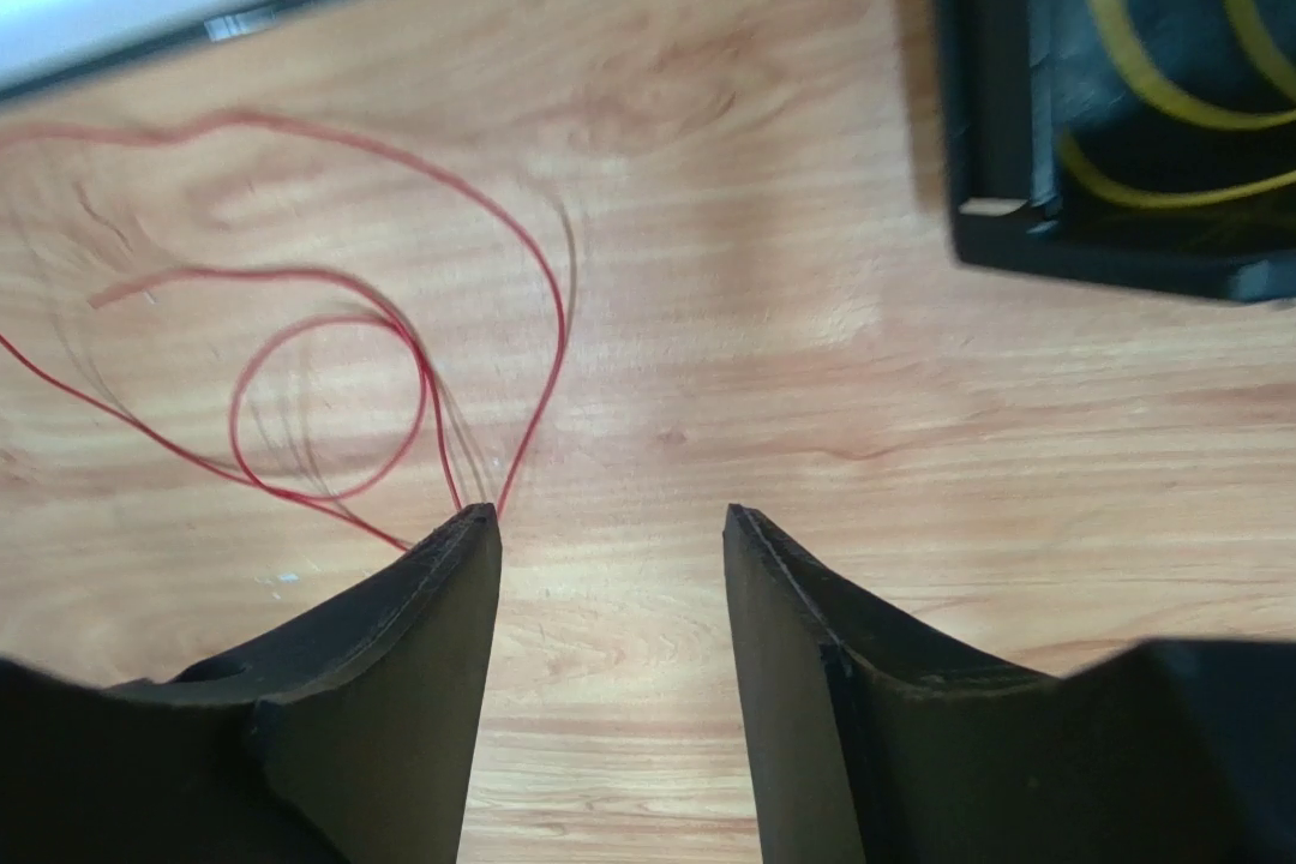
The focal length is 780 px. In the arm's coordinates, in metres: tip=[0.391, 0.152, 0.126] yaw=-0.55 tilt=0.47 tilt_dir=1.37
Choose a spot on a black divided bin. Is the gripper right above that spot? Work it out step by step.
Black divided bin: at (1279, 244)
Going straight down, the gripper lands at: (671, 344)
Offset right in the image ≈ 0.114 m
Offset up in the image ≈ 0.050 m
Image right, in the arm's axes = (cos(yaw), sin(yaw)) = (cos(-0.55), sin(-0.55)) = (0.853, -0.523)
Image up, in the arm's axes = (-sin(yaw), cos(yaw)) = (0.523, 0.853)
Move = offset right · image right + offset up · image up = 0.114 · (0.853, -0.523) + 0.050 · (0.523, 0.853) = (0.123, -0.017) m
Goal = tip + move = (0.391, 0.152) + (0.123, -0.017) = (0.514, 0.135) m
Distance to move = √(0.123² + (-0.017)²) = 0.124 m
Lined up (within 0.02 m)? 0.124 ≥ 0.02, so no
